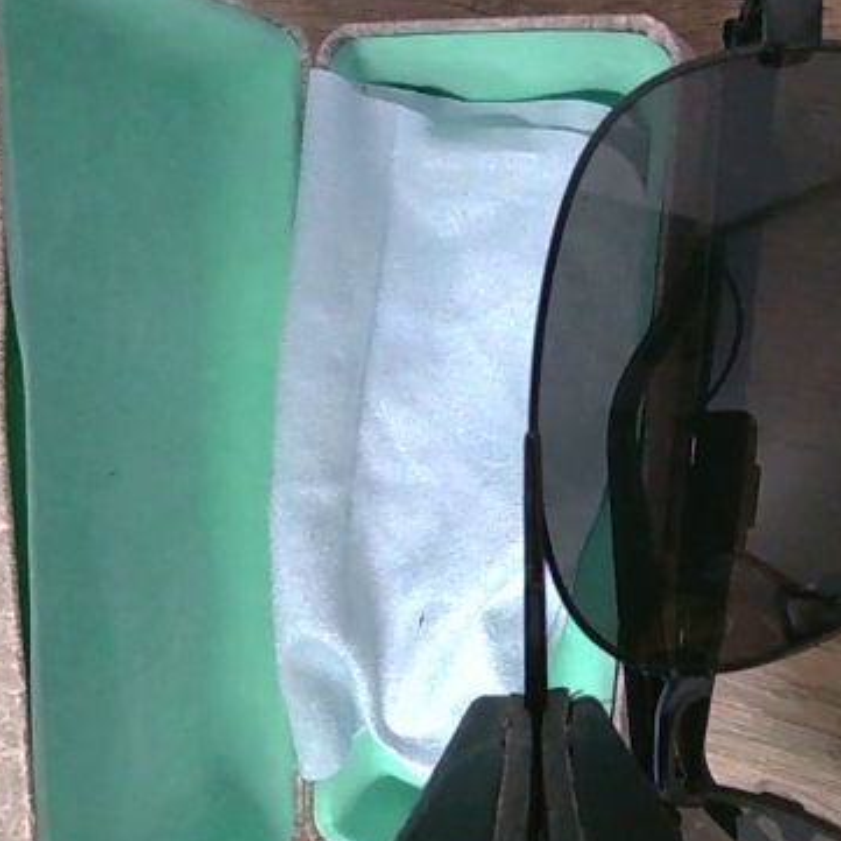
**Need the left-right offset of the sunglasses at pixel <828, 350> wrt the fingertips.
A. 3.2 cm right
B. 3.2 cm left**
A

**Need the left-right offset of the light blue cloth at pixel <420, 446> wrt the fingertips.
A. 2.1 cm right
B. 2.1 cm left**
B

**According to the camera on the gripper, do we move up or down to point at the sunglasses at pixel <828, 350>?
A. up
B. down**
A

